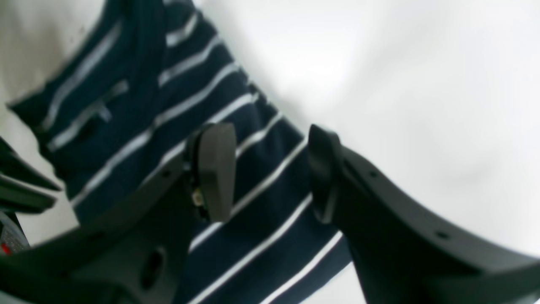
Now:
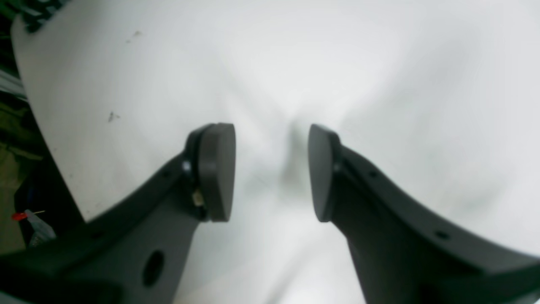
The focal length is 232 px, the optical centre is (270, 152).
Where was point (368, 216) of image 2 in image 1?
on the gripper
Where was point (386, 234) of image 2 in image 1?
on the gripper
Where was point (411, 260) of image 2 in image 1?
on the gripper
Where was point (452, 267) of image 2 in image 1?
on the gripper
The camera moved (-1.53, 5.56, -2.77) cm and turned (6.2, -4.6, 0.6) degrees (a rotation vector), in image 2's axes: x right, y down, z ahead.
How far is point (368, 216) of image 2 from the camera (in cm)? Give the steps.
Match in image 1: it moves with the camera, so can't triangulate
Depth by eye ≈ 7.2 cm
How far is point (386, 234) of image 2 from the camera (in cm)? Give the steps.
Match in image 1: it moves with the camera, so can't triangulate
Depth by eye ≈ 6.4 cm
